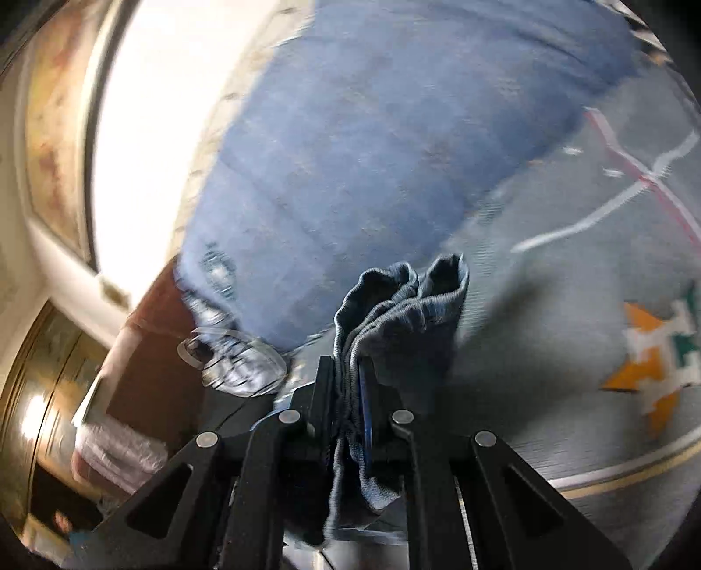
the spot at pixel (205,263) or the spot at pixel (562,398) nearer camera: spot at pixel (562,398)
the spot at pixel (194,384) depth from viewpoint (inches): 30.1
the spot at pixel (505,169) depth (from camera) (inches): 11.1
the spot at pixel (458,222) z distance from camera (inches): 14.0
